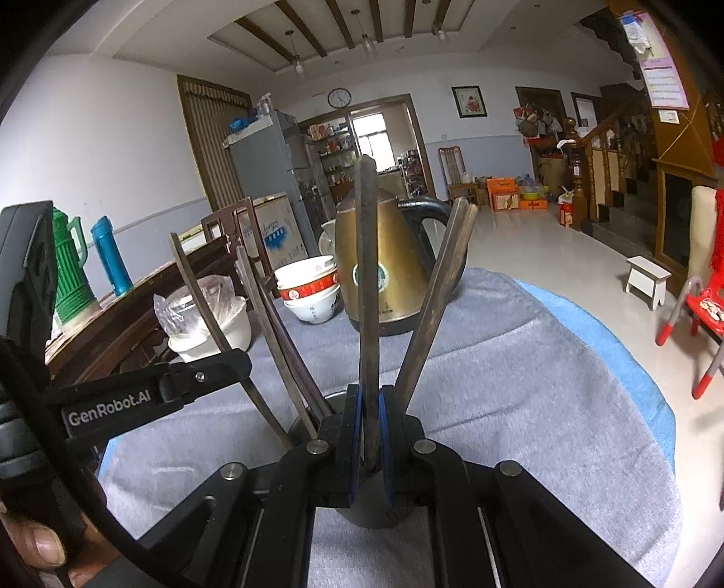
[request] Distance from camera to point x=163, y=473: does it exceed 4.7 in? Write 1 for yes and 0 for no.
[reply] 1
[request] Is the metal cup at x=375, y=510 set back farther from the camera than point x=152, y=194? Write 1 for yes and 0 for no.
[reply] 0
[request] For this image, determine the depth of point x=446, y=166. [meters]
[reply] Roughly 3.738 m.
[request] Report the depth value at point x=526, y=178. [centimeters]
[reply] 353.6 cm from the camera.
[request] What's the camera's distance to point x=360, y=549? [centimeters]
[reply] It's roughly 16.9 cm from the lens.
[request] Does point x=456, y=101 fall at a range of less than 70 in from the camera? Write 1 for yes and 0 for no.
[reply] 0
